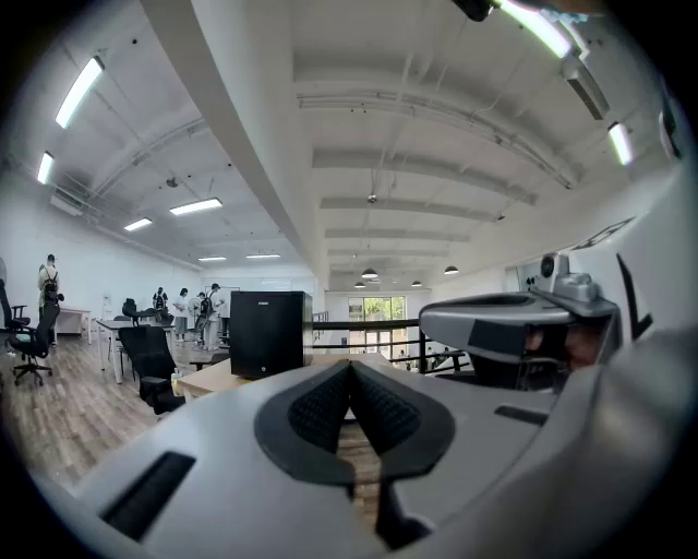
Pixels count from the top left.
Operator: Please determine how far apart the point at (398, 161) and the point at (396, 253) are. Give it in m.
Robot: Around 3.84 m.
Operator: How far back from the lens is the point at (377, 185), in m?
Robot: Around 3.25 m.
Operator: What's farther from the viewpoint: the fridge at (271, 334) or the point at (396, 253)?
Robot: The point at (396, 253).
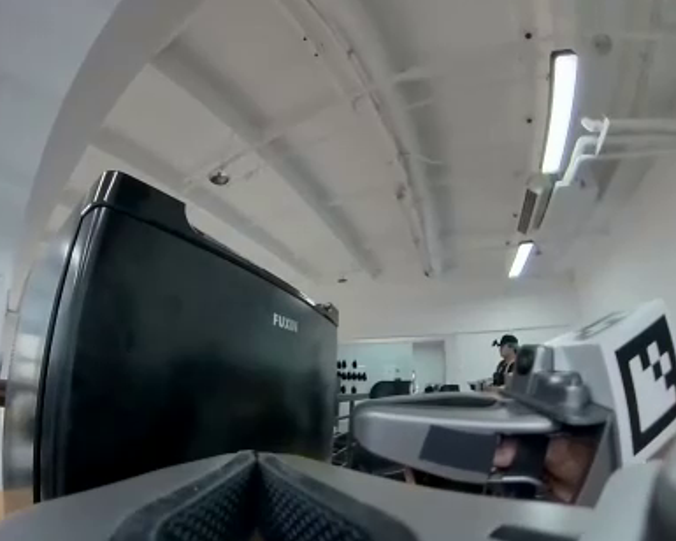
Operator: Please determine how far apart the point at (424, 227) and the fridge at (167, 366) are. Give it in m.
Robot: Around 4.46 m.
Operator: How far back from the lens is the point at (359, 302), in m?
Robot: Around 6.42 m.
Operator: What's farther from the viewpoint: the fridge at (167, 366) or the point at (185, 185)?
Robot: The point at (185, 185).
